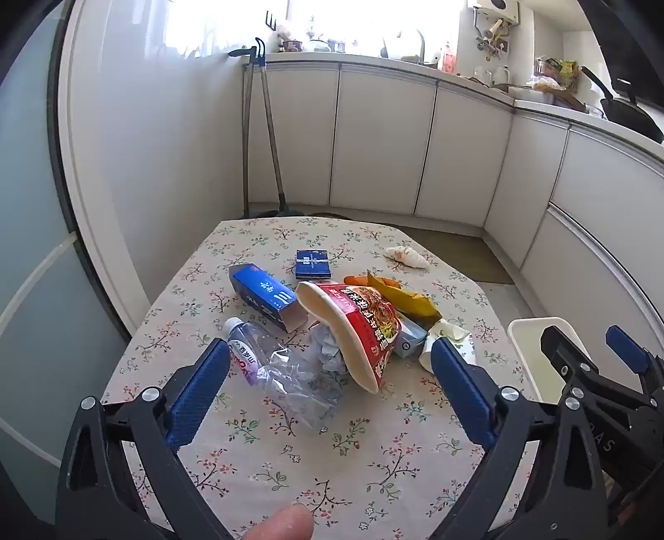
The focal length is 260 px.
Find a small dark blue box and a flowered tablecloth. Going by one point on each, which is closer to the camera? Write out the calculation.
Small dark blue box: at (312, 263), depth ≈ 41.9 cm
Flowered tablecloth: at (315, 448), depth ≈ 22.5 cm
Comparison: 22.5 < 41.9
Closer: flowered tablecloth
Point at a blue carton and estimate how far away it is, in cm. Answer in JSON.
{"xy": [265, 297], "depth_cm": 33.0}
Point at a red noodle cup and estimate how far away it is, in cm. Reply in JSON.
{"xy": [361, 332], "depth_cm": 24.4}
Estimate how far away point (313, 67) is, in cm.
77.6
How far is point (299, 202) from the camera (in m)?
1.149
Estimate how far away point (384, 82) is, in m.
0.802
